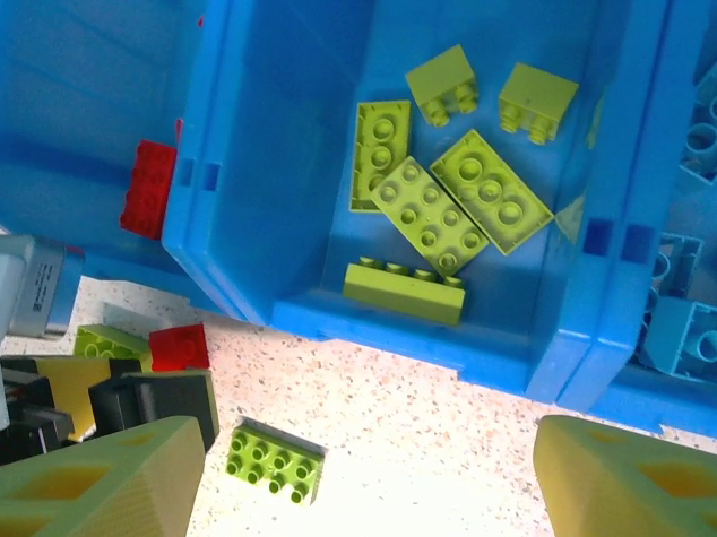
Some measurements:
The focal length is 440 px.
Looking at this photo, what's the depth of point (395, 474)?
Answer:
I'd say 26.3cm.
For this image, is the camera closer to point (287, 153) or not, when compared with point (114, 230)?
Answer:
yes
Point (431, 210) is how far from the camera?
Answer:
Somewhere near 23.9cm.
